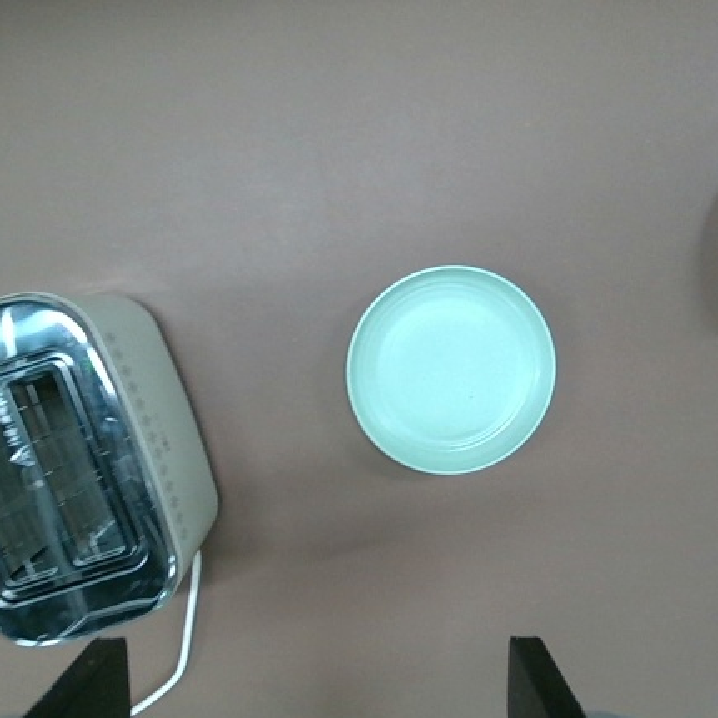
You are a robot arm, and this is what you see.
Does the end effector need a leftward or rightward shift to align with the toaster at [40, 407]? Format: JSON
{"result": "left"}
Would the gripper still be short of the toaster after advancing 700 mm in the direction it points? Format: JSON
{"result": false}
